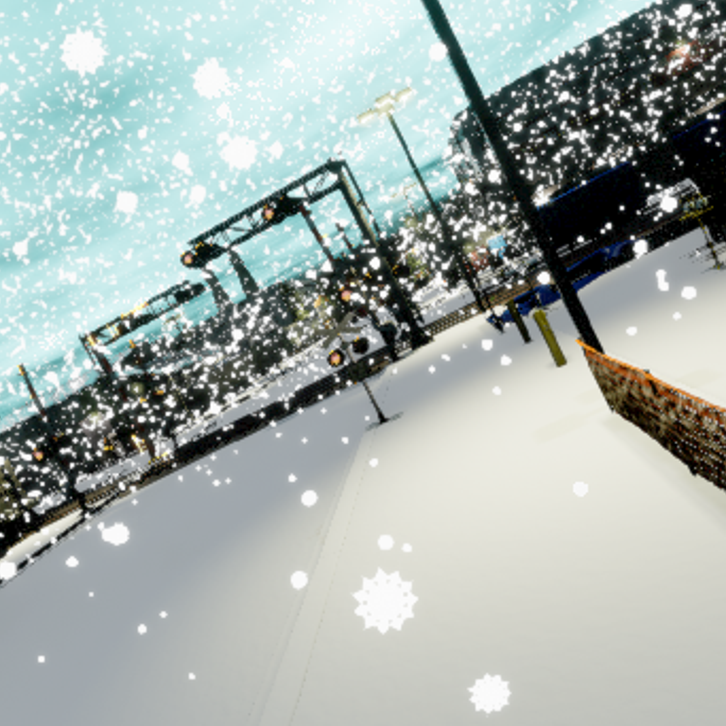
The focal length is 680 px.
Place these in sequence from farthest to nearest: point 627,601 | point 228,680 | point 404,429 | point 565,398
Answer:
point 404,429
point 565,398
point 228,680
point 627,601

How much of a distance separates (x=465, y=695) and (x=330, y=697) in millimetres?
1383

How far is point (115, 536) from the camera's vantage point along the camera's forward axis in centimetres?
266

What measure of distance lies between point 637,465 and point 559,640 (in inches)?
116

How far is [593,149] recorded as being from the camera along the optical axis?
68.3 meters

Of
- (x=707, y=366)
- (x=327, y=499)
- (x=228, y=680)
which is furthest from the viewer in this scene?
(x=327, y=499)

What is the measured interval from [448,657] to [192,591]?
7392mm

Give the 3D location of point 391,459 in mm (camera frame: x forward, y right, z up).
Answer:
(12856, 495, -1872)

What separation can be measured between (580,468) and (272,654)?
4181mm

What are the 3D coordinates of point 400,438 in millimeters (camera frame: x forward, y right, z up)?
(14290, 725, -1631)

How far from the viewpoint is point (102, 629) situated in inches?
471

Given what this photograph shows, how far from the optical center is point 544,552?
6.51m

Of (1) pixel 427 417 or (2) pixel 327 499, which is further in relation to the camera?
(1) pixel 427 417

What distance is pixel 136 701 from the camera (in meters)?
8.16

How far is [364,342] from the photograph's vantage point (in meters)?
16.5

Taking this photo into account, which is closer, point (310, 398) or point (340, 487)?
point (340, 487)

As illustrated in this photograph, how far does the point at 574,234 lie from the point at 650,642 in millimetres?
25891

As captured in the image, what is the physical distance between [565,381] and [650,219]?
22.8m

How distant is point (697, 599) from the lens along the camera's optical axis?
4.84 m

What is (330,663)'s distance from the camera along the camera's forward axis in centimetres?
629

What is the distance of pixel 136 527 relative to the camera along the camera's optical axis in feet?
70.2

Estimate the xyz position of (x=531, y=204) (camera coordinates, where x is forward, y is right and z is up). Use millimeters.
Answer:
(9542, 2246, 2109)

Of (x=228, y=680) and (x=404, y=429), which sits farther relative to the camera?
(x=404, y=429)
